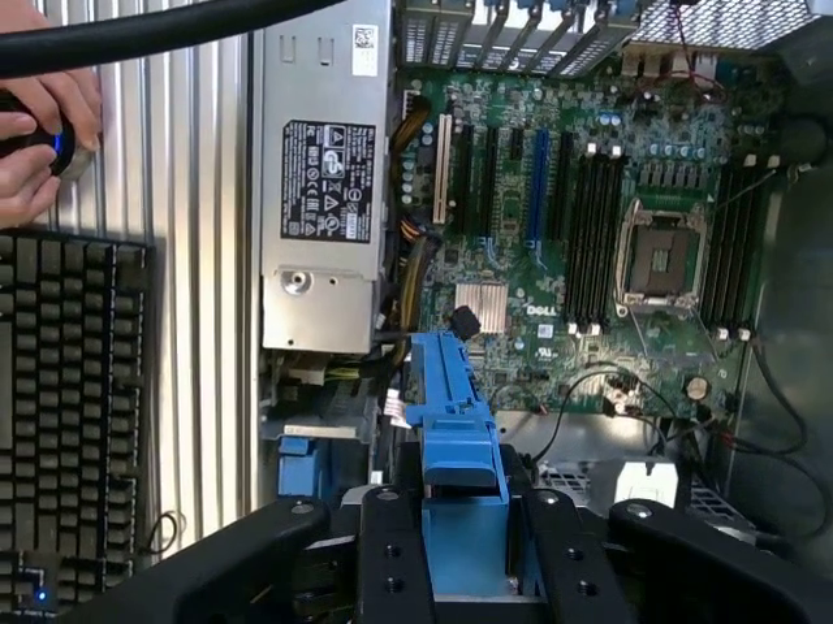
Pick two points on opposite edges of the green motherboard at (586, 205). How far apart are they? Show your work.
Real size: about 25.6 cm
Edge pixels: (579, 375), (592, 78)
Apparent size = sqrt((592 - 579)^2 + (375 - 78)^2) = 297 px
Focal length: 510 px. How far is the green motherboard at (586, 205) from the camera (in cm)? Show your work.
Distance = focal length * real size / apparent size = 510 * 25.6 / 297 = 44.0 cm
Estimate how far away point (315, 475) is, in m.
0.332
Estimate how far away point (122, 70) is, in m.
0.429
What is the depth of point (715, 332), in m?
0.448
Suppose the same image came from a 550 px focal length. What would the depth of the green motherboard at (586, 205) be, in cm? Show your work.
Distance = focal length * real size / apparent size = 550 * 25.6 / 297 = 47.4 cm
